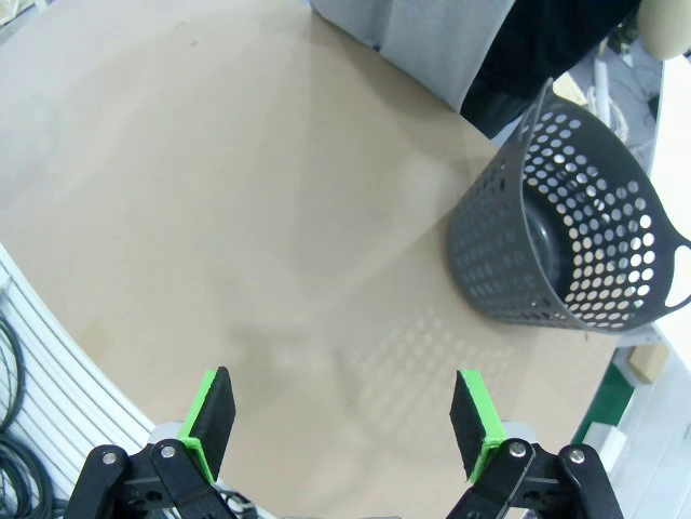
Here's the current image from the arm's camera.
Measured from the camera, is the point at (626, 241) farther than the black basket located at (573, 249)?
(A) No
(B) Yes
(A)
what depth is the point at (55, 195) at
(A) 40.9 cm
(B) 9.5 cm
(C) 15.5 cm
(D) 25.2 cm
(A)
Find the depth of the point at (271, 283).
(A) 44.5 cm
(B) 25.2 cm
(A)
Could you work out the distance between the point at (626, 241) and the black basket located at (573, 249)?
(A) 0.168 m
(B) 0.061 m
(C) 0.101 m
(C)
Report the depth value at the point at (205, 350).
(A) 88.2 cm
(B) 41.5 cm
(B)
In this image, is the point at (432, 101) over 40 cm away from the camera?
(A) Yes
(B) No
(A)
